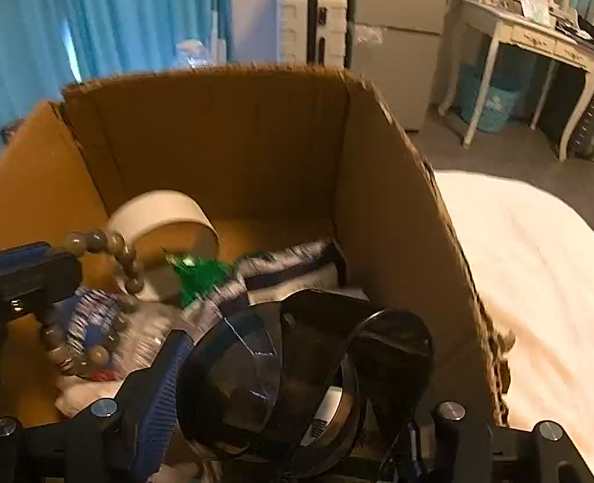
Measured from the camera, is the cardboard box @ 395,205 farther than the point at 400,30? Nope
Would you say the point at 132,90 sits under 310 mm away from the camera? Yep
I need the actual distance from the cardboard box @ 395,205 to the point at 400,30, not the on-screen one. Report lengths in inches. Roughly 55.3 in
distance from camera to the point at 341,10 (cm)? Roughly 117.9 cm
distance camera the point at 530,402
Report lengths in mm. Roughly 213 mm
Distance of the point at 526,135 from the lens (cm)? Roughly 175.2 cm
